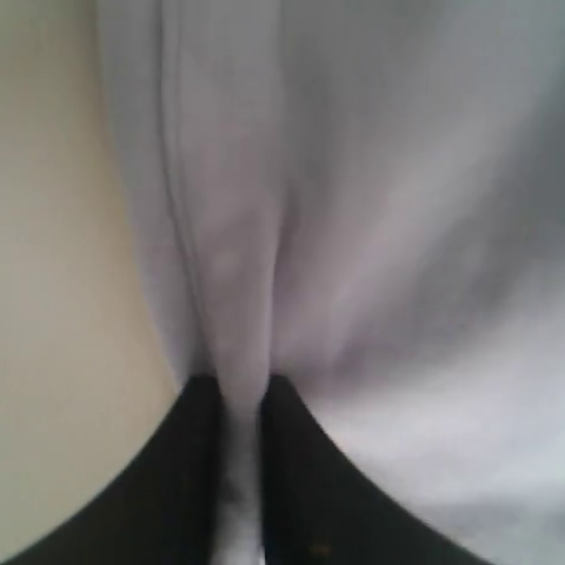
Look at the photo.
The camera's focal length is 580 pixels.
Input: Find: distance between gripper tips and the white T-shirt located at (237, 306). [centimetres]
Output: Approximately 2.5 centimetres.
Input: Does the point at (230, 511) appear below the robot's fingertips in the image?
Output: Yes.
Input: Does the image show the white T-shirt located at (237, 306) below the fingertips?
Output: No.
